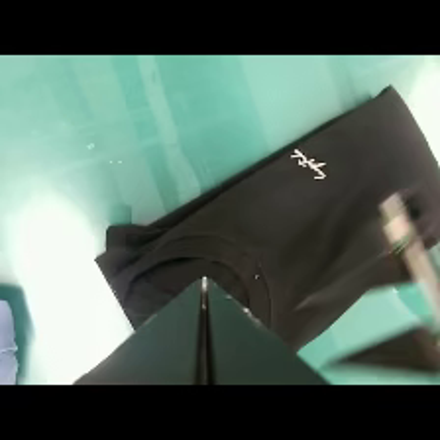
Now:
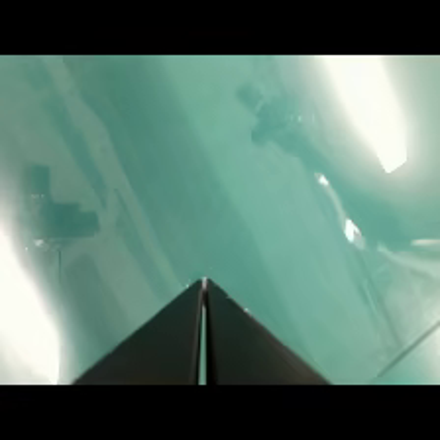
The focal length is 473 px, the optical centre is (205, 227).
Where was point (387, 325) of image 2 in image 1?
out of view
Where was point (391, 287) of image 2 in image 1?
out of view
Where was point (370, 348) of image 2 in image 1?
out of view
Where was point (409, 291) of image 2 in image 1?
out of view
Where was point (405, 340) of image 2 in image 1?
out of view
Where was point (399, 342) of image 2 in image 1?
out of view
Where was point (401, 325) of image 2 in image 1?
out of view
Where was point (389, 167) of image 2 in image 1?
out of view
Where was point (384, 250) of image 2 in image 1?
out of view
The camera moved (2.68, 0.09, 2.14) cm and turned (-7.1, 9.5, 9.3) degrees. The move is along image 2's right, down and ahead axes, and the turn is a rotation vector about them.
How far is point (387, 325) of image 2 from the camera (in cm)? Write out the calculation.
Same point in image 1: out of view, so can't triangulate
Depth by eye ≈ 53.2 cm
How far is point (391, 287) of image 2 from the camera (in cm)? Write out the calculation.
Same point in image 1: out of view, so can't triangulate
Depth by eye ≈ 53.1 cm
